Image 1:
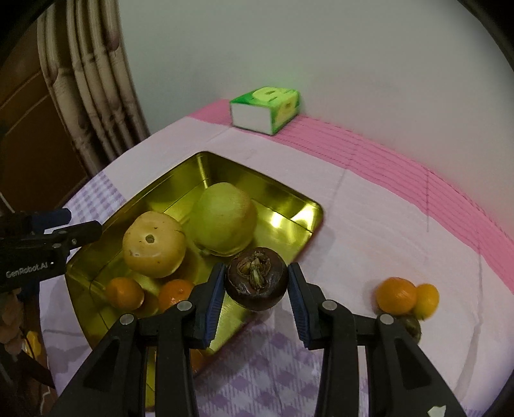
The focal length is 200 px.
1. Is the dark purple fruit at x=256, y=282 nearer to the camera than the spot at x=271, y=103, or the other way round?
the dark purple fruit at x=256, y=282
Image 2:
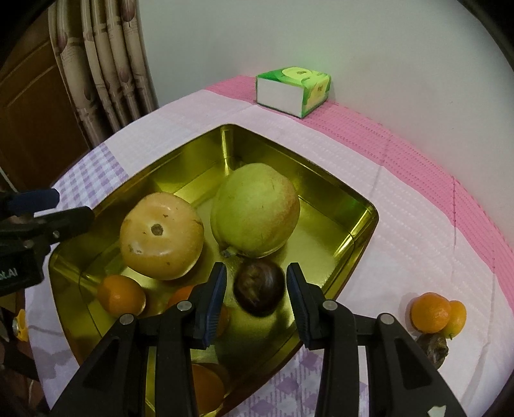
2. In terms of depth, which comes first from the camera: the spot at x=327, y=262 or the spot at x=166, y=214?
the spot at x=166, y=214
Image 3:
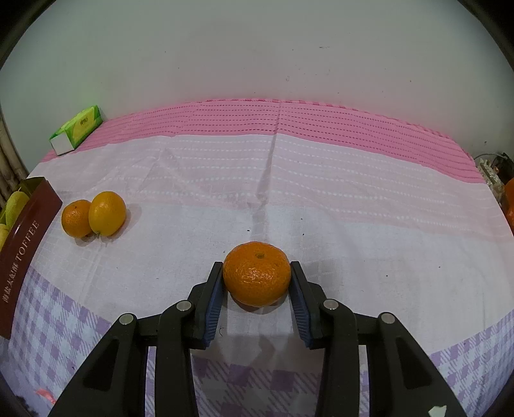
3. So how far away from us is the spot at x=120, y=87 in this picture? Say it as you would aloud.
thirty centimetres
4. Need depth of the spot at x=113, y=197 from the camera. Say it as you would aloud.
fourteen centimetres
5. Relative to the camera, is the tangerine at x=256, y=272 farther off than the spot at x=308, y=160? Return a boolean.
false
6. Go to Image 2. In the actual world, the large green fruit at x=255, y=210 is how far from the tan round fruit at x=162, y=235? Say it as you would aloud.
seven centimetres
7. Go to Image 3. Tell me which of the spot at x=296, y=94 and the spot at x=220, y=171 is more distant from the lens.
the spot at x=296, y=94
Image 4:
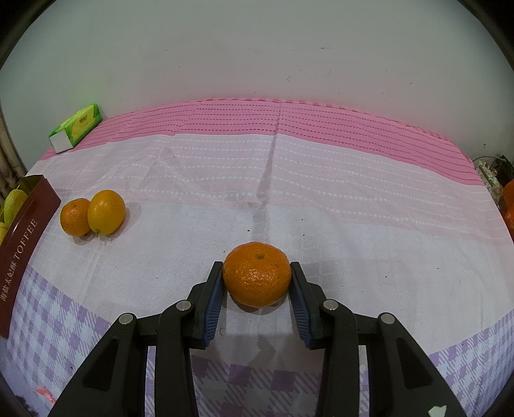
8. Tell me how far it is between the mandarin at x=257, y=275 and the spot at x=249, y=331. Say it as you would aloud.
four centimetres
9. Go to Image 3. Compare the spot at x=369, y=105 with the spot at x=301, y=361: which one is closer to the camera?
the spot at x=301, y=361
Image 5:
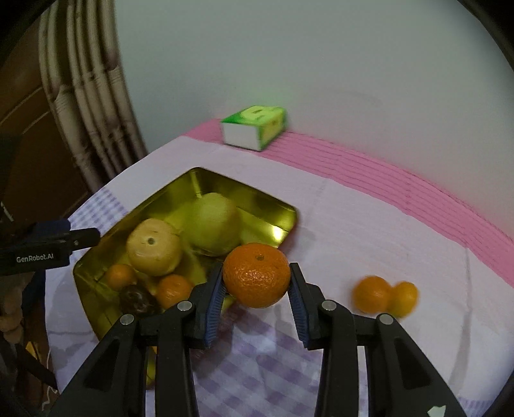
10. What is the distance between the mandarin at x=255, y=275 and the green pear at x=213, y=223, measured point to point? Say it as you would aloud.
eleven centimetres
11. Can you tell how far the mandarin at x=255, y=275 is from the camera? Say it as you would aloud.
nine centimetres
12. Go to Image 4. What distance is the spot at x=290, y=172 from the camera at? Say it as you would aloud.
nineteen centimetres
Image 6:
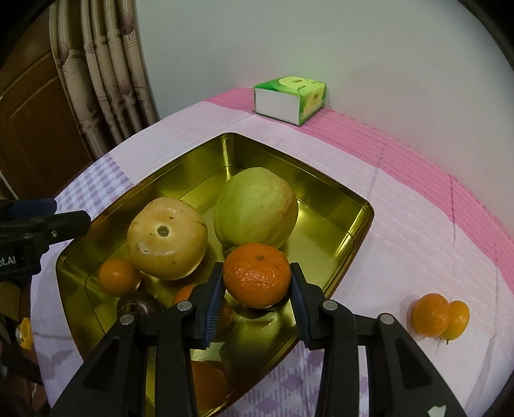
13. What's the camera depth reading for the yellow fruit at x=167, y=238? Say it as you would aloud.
thirteen centimetres
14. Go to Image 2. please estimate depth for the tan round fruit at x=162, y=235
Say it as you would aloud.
twelve centimetres
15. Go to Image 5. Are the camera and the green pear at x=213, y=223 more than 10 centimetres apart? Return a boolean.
true
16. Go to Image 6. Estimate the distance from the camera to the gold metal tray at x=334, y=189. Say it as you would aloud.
sixteen centimetres
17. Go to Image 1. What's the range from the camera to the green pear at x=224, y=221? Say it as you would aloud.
sixteen centimetres
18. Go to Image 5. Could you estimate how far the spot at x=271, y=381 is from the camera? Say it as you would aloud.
thirteen centimetres
